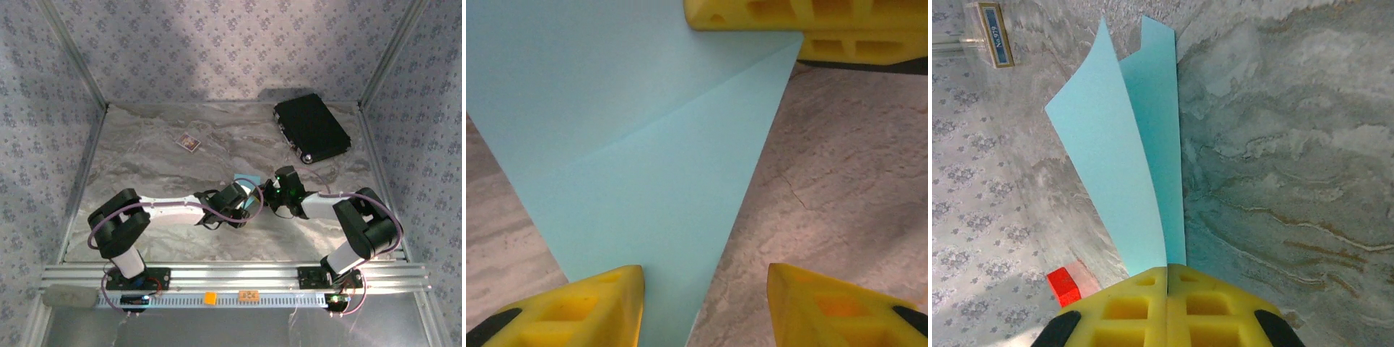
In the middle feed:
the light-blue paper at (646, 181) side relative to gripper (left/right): left
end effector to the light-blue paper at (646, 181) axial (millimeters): 13
